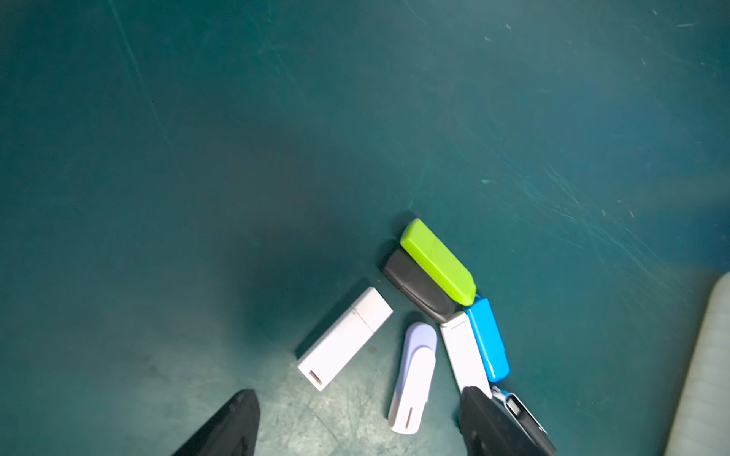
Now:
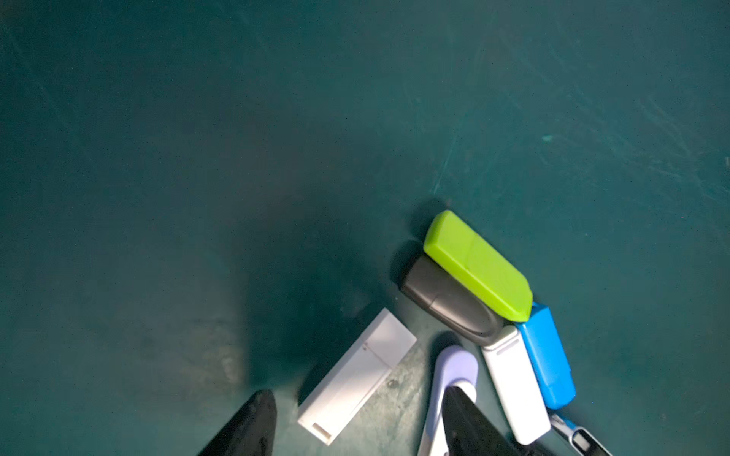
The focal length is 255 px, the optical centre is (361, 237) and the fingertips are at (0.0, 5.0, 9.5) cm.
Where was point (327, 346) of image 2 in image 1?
[325, 312]
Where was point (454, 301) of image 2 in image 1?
[420, 285]
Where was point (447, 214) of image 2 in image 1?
[417, 220]
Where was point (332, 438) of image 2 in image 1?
[323, 385]
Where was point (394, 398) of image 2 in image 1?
[373, 362]
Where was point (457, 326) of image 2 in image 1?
[422, 304]
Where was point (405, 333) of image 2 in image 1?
[384, 305]
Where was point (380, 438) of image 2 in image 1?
[359, 397]
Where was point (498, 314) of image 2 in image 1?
[451, 298]
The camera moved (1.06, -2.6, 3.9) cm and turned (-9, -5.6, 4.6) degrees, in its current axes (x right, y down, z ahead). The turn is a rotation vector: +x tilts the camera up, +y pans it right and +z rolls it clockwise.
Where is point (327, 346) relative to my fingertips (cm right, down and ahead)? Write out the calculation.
In image 1: (325, 312)
Lens distortion: small
Without the rotation = (325, 312) rotated by (9, 5.6, -4.6) degrees = (355, 271)
Disparity in y = 271 - 346 = -75 px
Pixels from centre = 271 - 237 = 34 px
Depth = (focal length * move down - pixels from centre * move ahead) / disparity = (255 * (-2.6) - 34 * 3.9) / (-75) = (-663 - 132.6) / (-75) = -795.6 / (-75) = 10.6 cm
Right of the camera ≈ -1.4 cm
Down from the camera ≈ 4.2 cm
From the fingertips = (right, down, depth) - fingertips = (-1.4, 4.2, 10.6) - (0.0, 5.0, 9.5) = (-1.4, -0.8, 1.1) cm
Between the fingers? maybe
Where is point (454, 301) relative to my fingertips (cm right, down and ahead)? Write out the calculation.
In image 1: (420, 285)
Lens distortion: small
Without the rotation = (420, 285) rotated by (9, 5.6, -4.6) degrees = (448, 239)
Disparity in y = 239 - 301 = -62 px
Pixels from centre = 239 - 237 = 2 px
Depth = (focal length * move down - pixels from centre * move ahead) / disparity = (255 * (-2.6) - 2 * 3.9) / (-62) = (-663 - 7.8) / (-62) = -670.8 / (-62) = 10.8 cm
Right of the camera ≈ 3.9 cm
Down from the camera ≈ 2.5 cm
From the fingertips = (right, down, depth) - fingertips = (3.9, 2.5, 10.8) - (0.0, 5.0, 9.5) = (3.9, -2.5, 1.3) cm
Between the fingers? no
